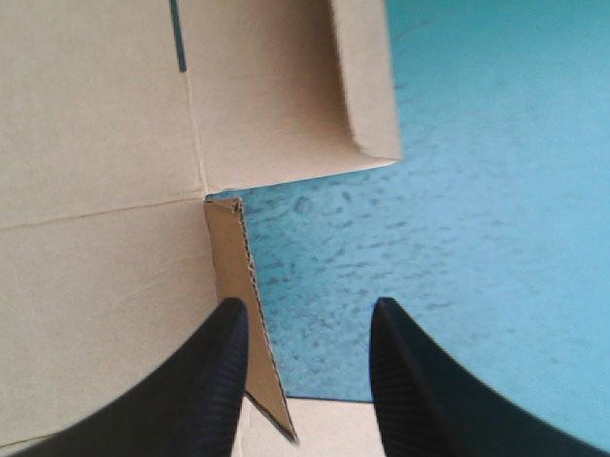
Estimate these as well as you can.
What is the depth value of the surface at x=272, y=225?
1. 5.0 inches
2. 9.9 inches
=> 2.
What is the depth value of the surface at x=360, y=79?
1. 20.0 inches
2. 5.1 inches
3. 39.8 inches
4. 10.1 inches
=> 4.
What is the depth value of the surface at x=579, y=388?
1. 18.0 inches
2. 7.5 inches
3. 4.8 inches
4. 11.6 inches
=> 4.
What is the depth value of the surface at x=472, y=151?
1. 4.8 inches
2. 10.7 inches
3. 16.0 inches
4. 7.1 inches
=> 2.
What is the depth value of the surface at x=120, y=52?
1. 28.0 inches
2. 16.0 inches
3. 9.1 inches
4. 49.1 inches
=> 3.
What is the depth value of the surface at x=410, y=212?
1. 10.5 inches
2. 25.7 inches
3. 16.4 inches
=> 1.
